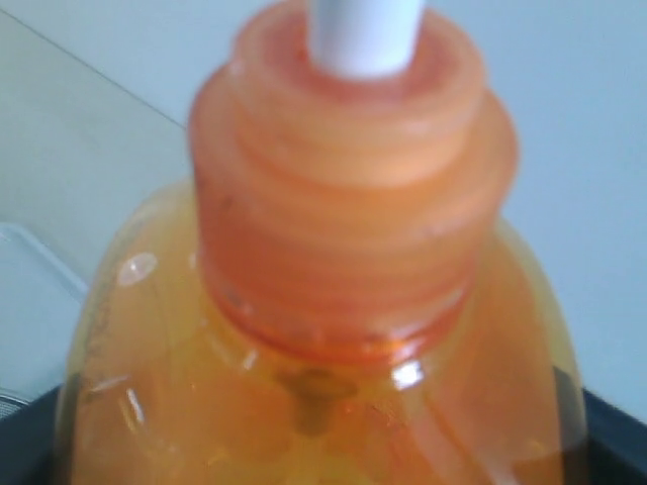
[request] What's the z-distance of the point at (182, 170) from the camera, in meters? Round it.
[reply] 0.58 m.
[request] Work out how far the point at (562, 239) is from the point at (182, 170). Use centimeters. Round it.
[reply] 40 cm.
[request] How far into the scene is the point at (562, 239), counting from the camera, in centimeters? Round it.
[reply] 38 cm.
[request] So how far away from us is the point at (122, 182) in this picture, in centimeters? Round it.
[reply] 55 cm.
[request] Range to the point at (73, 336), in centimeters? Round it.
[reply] 40 cm.
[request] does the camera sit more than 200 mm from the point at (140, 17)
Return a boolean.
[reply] True
